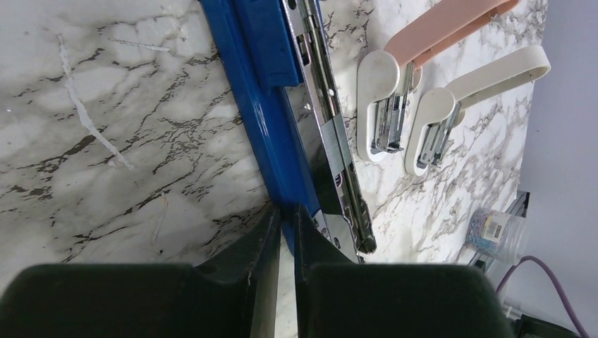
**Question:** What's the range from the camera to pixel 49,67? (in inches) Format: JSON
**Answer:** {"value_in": 3.3}

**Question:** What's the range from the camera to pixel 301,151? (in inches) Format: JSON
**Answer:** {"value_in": 5.2}

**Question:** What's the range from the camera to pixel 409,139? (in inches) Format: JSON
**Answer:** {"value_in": 9.2}

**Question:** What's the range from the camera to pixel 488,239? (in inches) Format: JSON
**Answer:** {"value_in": 14.5}

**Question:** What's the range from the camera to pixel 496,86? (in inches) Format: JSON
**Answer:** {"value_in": 8.2}

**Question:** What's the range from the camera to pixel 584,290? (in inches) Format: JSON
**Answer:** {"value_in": 22.5}

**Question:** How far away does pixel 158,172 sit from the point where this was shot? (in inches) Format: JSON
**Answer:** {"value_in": 4.3}

